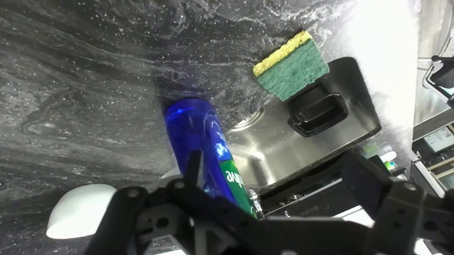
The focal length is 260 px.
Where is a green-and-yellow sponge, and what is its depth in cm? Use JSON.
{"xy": [291, 69], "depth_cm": 30.1}
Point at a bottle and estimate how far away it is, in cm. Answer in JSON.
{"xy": [193, 123], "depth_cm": 28.4}
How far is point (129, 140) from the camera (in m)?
0.34
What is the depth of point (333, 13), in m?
0.27
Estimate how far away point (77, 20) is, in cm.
18.3
